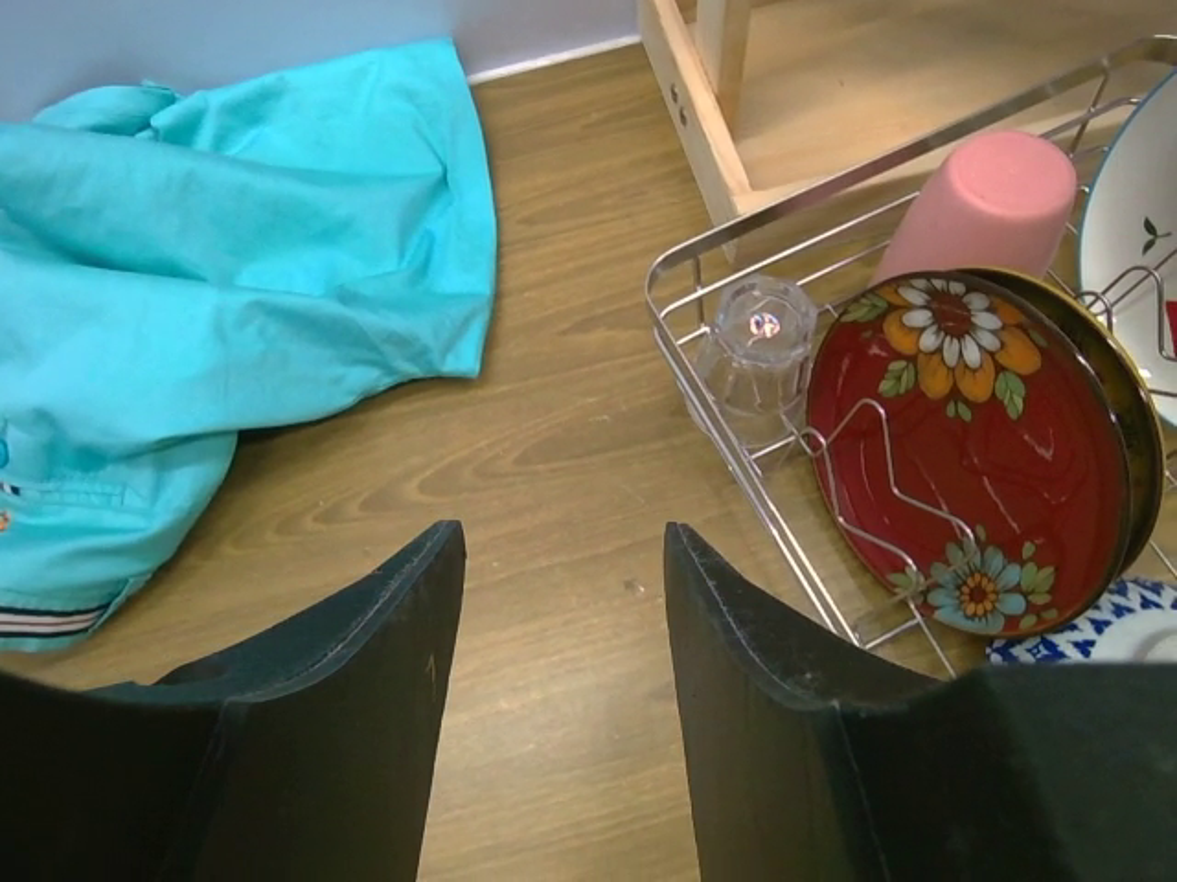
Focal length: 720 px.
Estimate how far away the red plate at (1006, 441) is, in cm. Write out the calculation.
Actual span ≈ 15.4 cm
Edge pixels: (852, 303), (1096, 598)
Span in pixels = √((1096 − 852)² + (598 − 303)²) = 383 px
Distance = focal length × actual span / span in pixels = 720 × 15.4 / 383 = 29.0 cm
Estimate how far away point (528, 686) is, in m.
0.37
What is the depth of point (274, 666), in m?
0.08
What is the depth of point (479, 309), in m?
0.44
